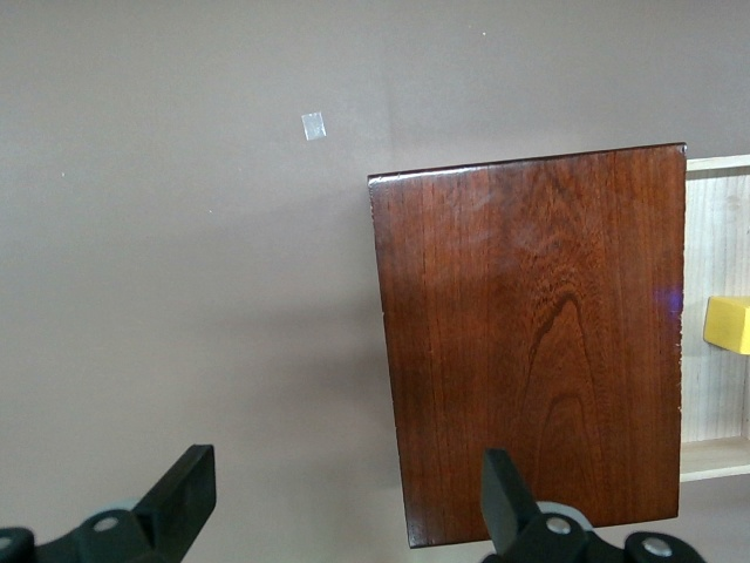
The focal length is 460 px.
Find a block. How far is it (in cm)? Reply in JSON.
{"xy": [729, 325], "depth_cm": 45.6}
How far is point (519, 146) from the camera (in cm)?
55.6
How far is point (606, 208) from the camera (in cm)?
36.6
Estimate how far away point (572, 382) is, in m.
0.394
